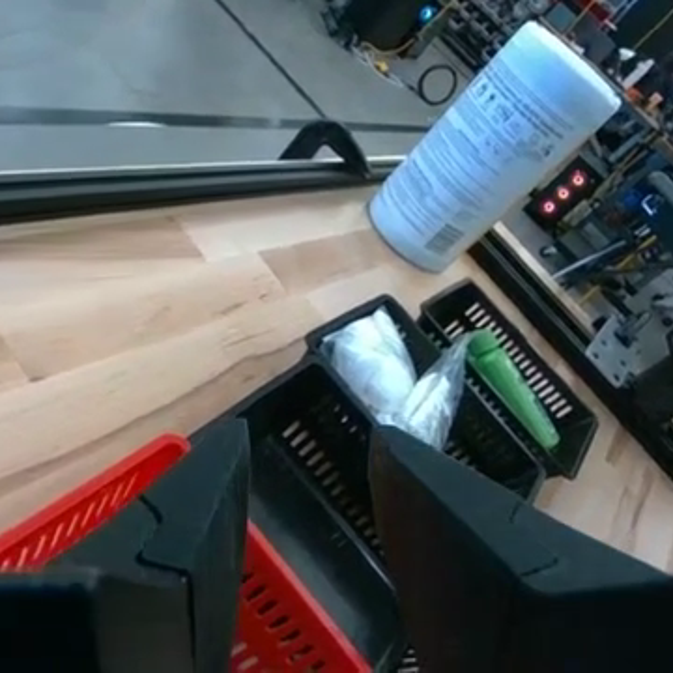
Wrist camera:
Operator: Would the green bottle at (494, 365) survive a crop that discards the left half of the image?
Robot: Yes
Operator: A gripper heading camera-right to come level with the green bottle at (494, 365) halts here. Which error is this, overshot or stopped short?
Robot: Stopped short
